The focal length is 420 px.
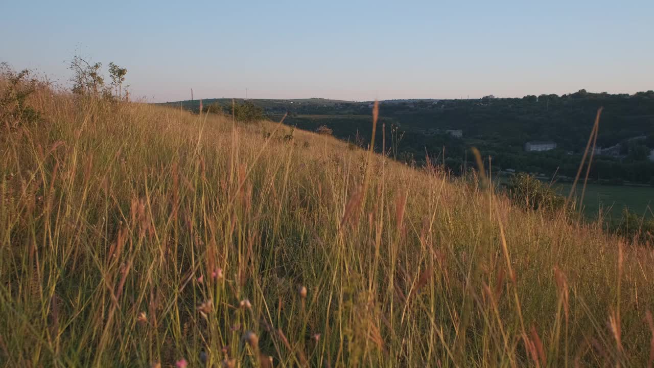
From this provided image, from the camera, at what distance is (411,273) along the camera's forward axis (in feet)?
6.50

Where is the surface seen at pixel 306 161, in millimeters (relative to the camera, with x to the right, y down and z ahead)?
(-215, -242, 4504)

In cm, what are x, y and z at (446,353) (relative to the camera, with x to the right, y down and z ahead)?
(43, 61, 151)

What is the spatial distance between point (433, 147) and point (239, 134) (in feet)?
63.7

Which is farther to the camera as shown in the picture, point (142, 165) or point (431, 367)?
point (142, 165)

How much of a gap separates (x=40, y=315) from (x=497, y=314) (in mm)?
1355

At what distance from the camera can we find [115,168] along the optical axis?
100 inches

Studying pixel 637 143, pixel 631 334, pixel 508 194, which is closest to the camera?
pixel 631 334

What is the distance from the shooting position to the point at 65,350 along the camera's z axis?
4.07ft

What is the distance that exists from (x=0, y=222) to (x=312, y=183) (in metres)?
1.73

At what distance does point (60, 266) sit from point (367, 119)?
46.0 m

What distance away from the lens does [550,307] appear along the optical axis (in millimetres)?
1812

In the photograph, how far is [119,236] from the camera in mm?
1098

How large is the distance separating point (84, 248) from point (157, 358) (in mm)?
750

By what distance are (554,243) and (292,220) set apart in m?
1.39

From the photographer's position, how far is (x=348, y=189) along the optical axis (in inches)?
114

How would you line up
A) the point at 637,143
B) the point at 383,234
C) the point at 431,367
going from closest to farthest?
the point at 431,367, the point at 383,234, the point at 637,143

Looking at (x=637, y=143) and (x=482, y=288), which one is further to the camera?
(x=637, y=143)

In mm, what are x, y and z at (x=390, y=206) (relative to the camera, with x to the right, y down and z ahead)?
(440, 155, 2945)

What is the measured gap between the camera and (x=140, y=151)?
3158 mm

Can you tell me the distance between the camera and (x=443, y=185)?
3.50 meters

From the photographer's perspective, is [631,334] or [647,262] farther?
[647,262]

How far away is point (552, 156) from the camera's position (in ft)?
94.6
